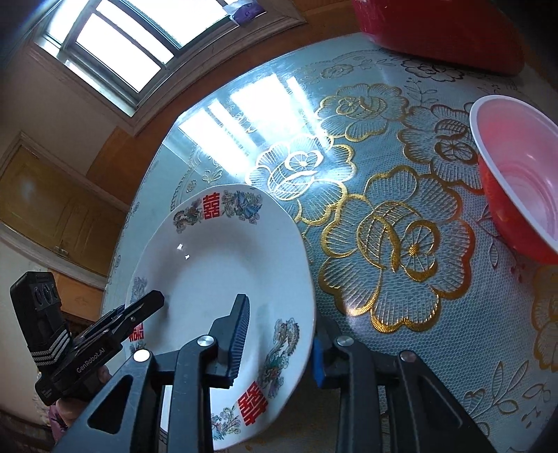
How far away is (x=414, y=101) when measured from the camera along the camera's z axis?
0.149 meters

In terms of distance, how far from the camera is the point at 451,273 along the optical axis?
3.67 inches

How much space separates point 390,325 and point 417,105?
20.6 centimetres

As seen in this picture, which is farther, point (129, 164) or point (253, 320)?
point (129, 164)

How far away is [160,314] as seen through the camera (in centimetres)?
16.9

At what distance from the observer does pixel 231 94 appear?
398 millimetres

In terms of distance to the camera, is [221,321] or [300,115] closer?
[221,321]

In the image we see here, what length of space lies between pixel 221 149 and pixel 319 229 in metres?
0.213

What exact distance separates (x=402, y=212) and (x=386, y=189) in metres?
0.022

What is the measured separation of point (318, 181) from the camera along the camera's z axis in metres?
0.169

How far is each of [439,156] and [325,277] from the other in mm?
132

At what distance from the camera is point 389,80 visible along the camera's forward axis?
7.02 inches

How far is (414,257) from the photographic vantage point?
0.109m

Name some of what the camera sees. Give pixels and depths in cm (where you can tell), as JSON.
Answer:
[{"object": "plate", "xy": [216, 265], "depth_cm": 16.1}, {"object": "red bowl", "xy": [519, 174]}, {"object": "patterned cloth", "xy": [401, 227], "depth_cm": 12.1}]

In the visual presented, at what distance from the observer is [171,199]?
0.989ft

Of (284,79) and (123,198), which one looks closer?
(284,79)

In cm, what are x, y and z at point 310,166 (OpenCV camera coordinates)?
(3.2, -6.9, 18.1)

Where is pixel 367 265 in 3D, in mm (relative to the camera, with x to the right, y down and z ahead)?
(58, 14, 124)
